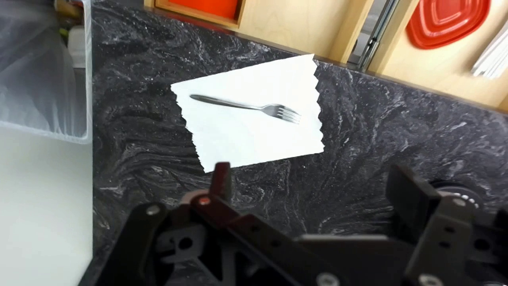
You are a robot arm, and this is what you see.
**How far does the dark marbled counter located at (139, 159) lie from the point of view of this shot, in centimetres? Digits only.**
57.9

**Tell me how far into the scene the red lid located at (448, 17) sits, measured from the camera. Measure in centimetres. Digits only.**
58.9

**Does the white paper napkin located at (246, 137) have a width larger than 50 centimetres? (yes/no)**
No

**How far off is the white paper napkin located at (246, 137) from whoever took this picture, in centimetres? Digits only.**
55.7

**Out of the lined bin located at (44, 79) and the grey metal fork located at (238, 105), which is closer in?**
grey metal fork

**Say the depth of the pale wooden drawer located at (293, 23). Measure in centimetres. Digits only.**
59.7

